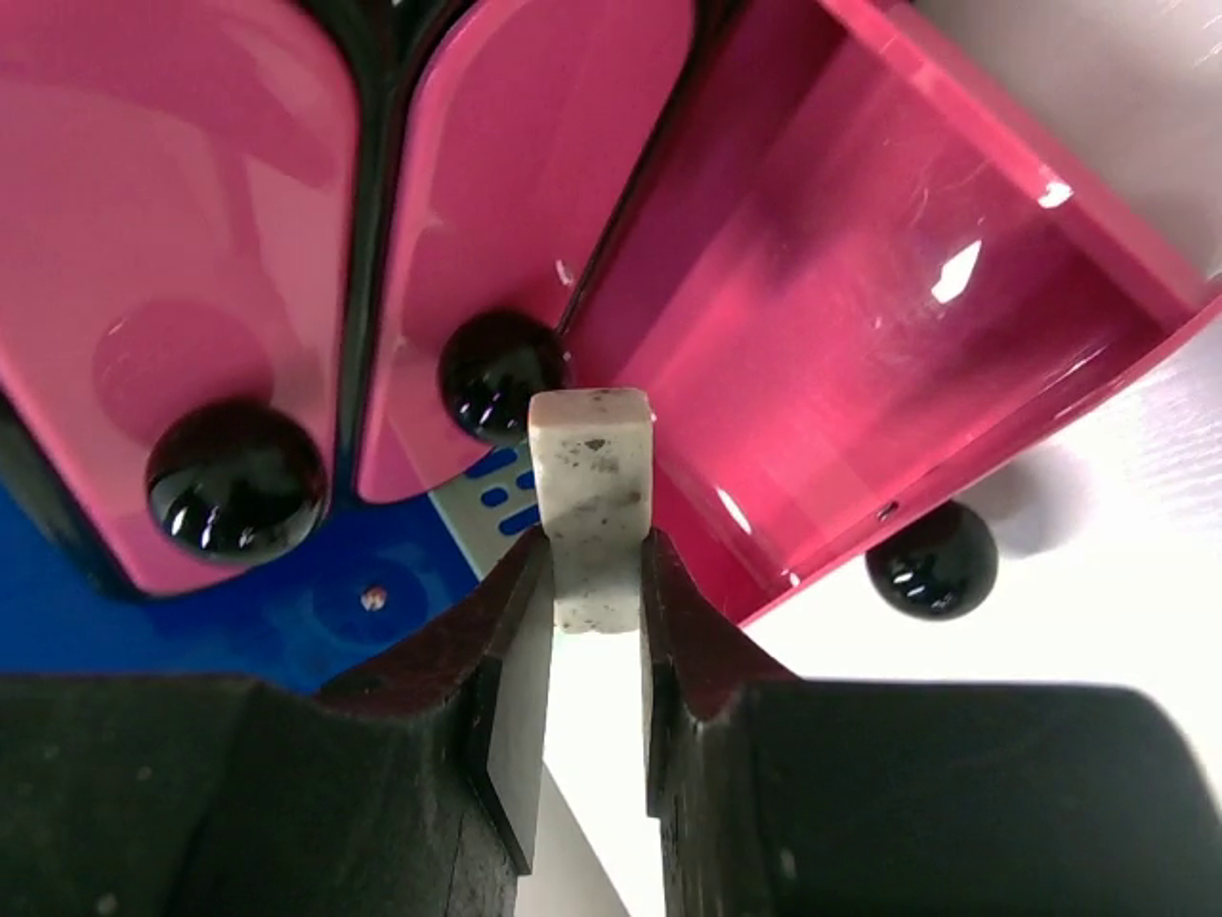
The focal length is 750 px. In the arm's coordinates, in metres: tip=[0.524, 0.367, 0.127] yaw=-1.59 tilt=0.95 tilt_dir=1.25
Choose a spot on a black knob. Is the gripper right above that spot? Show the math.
Black knob: at (235, 476)
Where the gripper would land: (598, 549)
Error right in the image ≈ -0.029 m
Error up in the image ≈ 0.024 m
Image right, in the arm's axes = (cos(yaw), sin(yaw)) = (cos(-1.59), sin(-1.59)) = (-0.019, -1.000)
Image up, in the arm's axes = (-sin(yaw), cos(yaw)) = (1.000, -0.019)
Move = error right · image right + error up · image up = -0.029 · (-0.019, -1.000) + 0.024 · (1.000, -0.019) = (0.025, 0.029) m
Target = tip + move = (0.524, 0.367) + (0.025, 0.029) = (0.549, 0.396) m
Length of the move = √(0.025² + 0.029²) = 0.038 m
Lined up (within 0.02 m)? 0.038 ≥ 0.02, so no
